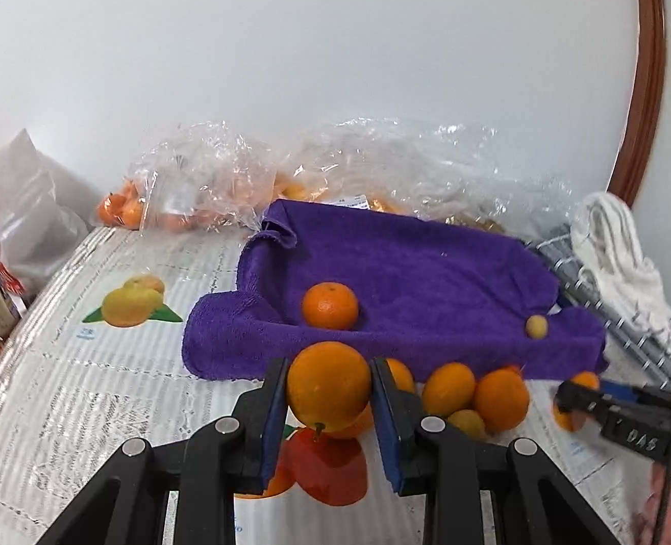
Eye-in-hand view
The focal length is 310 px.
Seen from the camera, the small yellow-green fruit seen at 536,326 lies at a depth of 24.9 centimeters.
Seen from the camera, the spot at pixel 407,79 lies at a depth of 37.7 centimeters.
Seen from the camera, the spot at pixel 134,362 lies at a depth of 17.3 centimeters.
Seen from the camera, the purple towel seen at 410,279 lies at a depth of 30.8 centimeters.
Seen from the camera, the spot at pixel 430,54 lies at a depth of 35.6 centimeters.
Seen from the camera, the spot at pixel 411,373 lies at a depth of 19.6 centimeters.
